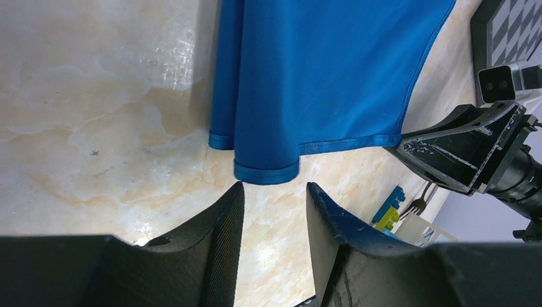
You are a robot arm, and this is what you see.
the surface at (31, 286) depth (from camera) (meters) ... 0.03
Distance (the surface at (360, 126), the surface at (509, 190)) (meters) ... 0.19
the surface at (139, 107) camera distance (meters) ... 0.13
